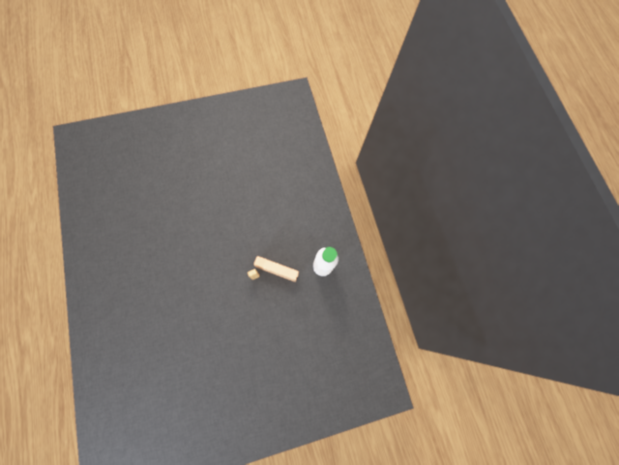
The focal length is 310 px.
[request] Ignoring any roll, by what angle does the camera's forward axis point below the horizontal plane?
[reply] 74 degrees
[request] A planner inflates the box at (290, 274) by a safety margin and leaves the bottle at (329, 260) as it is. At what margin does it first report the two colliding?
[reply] 4.0 cm
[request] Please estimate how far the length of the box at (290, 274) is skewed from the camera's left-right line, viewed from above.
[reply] 20 degrees
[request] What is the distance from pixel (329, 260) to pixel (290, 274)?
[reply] 13.4 cm
